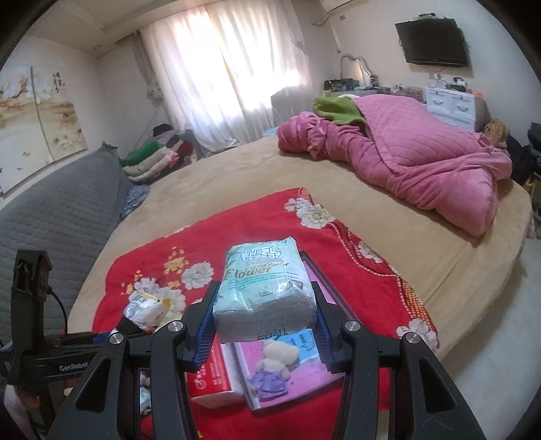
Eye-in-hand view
Do you know how wide the pale green tissue pack at 265,298 is, in millimetres? Answer: 48
What's the 3D distance the pink quilt at 436,165 to the pale green tissue pack at 265,298, in millimetres? Answer: 683
camera to the pale green tissue pack at 265,298 distance pls
Use millimetres. Answer: 95
Compute the depth of the pink quilt at 436,165 in camera coordinates. Use millimetres. Answer: 462
